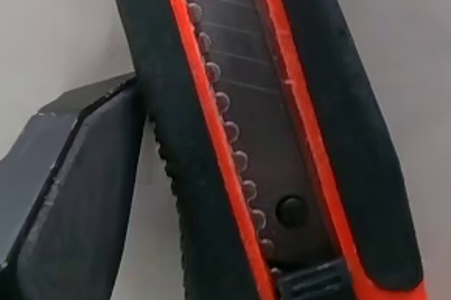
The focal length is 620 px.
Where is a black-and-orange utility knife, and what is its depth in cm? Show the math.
Location: (302, 266)
Edge pixels: (139, 77), (347, 30)
Apparent size = √((347 − 139)² + (77 − 30)²) = 213 px
Real size ≈ 3.1 cm
Distance = focal length × real size ÷ apparent size = 620 × 3.1 ÷ 213 = 9.0 cm
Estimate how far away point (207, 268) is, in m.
0.08
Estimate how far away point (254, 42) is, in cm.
9.2
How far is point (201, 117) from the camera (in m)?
0.09
